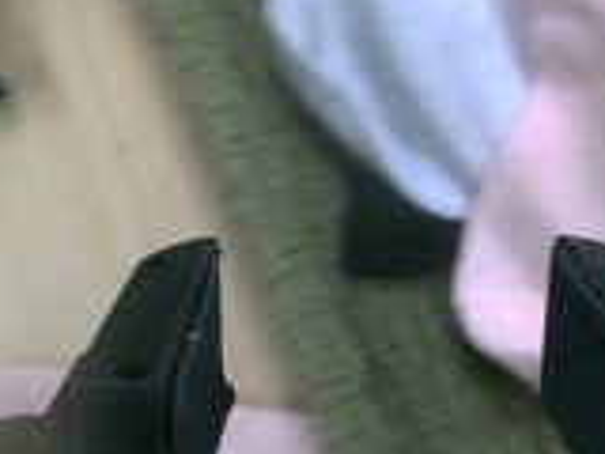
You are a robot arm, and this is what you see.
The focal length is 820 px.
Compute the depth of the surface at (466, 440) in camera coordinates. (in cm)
24
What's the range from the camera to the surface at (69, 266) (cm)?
28
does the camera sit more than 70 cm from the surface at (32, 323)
no
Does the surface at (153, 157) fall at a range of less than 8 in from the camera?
no
